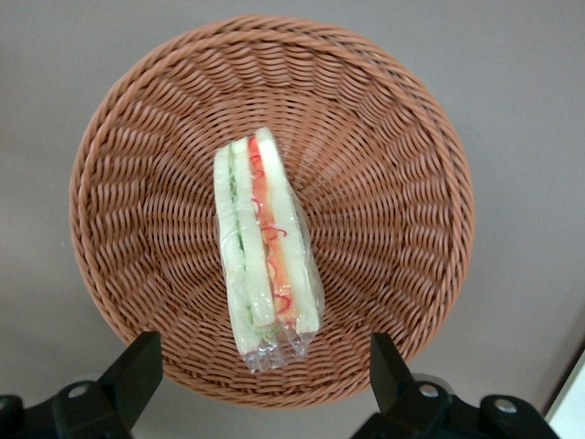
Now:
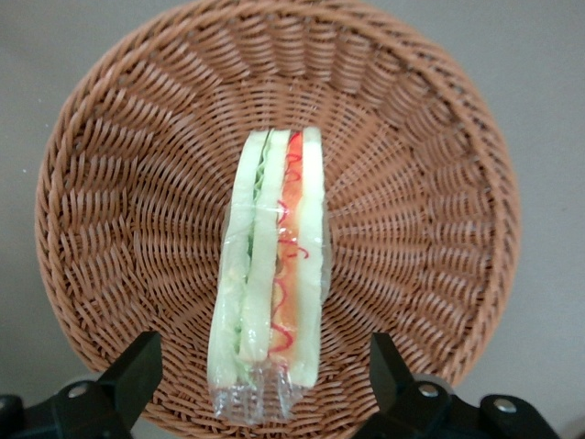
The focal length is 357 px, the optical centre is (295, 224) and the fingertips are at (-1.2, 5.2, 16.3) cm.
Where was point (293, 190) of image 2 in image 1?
[260, 186]
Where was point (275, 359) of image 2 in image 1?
[281, 319]
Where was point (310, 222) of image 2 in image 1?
[281, 207]
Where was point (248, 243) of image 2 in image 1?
[238, 240]
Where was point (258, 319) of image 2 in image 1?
[257, 293]
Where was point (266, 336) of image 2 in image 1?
[267, 304]
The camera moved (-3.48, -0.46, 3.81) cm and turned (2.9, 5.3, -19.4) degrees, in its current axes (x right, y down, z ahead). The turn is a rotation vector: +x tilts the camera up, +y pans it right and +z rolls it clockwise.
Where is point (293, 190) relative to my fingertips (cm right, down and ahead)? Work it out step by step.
Same point in image 1: (260, 186)
Lens distortion: small
Without the rotation = (260, 186) rotated by (-2.9, -5.3, 19.4) degrees = (239, 188)
Shift in x = 239 - 293 = -54 px
Pixels from centre = 239 - 295 = -56 px
Depth = (focal length * move right - pixels from centre * move ahead) / shift = (357 * (-3.48) - (-56) * 3.81) / (-54) = (-1242.36 - (-213.36)) / (-54) = -1029 / (-54) = 19.1 cm
Right of the camera = (x - centre x) * depth / focal length = (293 - 295) * 19.1 / 357 = -0.1 cm
Down from the camera = (y - centre y) * depth / focal length = (190 - 224) * 19.1 / 357 = -1.8 cm
Offset = (right, down, depth) - fingertips = (-0.1, -1.8, 19.1) - (-1.2, 5.2, 16.3) = (1.1, -7.0, 2.8) cm
Between the fingers? no
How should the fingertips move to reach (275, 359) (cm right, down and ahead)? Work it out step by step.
Same point in image 1: (281, 319)
Lens distortion: small
Without the rotation = (281, 319) rotated by (-2.9, -5.3, 19.4) degrees = (213, 324)
Shift in x = 213 - 275 = -62 px
Pixels from centre = 213 - 295 = -82 px
Depth = (focal length * move right - pixels from centre * move ahead) / shift = (357 * (-3.48) - (-82) * 3.81) / (-62) = (-1242.36 - (-312.42)) / (-62) = -929.94 / (-62) = 15.0 cm
Right of the camera = (x - centre x) * depth / focal length = (275 - 295) * 15.0 / 357 = -0.8 cm
Down from the camera = (y - centre y) * depth / focal length = (359 - 224) * 15.0 / 357 = 5.7 cm
Offset = (right, down, depth) - fingertips = (-0.8, 5.7, 15.0) - (-1.2, 5.2, 16.3) = (0.4, 0.5, -1.3) cm
Between the fingers? yes
